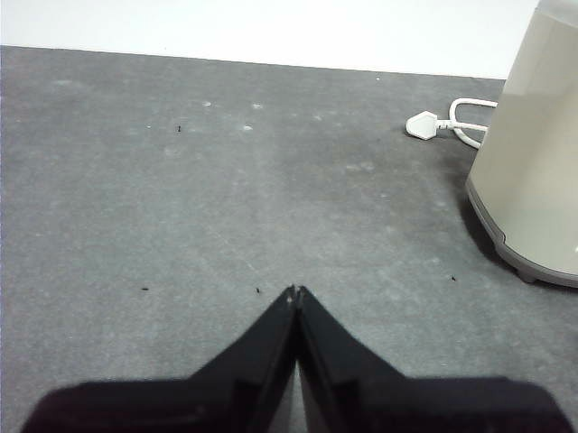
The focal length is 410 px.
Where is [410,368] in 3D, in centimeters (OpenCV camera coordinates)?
(6.6, 8.8, 23.8)

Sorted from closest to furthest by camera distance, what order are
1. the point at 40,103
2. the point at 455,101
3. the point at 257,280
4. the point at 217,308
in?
1. the point at 217,308
2. the point at 257,280
3. the point at 40,103
4. the point at 455,101

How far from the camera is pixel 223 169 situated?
1.299ft

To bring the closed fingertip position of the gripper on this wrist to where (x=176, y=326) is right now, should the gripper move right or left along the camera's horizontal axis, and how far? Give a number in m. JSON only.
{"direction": "left", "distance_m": 0.072}

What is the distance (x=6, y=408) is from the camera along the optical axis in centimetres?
19.6

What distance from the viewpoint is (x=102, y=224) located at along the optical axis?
0.31 metres

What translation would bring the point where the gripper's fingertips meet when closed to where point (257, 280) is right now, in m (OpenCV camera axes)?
(-0.027, 0.014, 0.157)

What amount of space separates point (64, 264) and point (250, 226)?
131 millimetres

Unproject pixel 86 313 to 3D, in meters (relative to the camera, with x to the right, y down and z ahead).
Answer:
(-0.124, 0.057, 0.245)

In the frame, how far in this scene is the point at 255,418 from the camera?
7.0 centimetres

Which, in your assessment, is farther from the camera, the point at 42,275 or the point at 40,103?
the point at 40,103

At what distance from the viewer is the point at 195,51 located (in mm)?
669

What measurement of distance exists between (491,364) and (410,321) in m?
0.05

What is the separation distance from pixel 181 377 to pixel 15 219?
0.19 metres

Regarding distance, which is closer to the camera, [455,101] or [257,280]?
[257,280]

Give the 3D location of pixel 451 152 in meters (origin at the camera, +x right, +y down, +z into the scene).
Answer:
(0.181, -0.075, 0.480)

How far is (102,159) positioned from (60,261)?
14.0 cm

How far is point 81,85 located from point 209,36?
0.23 m

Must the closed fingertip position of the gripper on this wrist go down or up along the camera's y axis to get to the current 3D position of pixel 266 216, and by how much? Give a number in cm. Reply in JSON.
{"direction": "up", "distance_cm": 3.0}

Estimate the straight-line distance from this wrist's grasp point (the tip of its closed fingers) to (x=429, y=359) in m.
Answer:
0.15

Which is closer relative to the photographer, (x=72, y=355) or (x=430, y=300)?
(x=72, y=355)

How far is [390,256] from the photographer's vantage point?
31.8 cm

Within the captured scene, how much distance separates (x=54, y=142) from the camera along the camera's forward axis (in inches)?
15.81

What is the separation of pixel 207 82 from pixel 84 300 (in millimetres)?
410

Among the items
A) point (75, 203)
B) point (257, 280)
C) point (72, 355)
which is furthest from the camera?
point (75, 203)

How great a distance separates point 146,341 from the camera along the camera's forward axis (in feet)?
0.77

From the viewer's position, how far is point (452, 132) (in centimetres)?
53.1
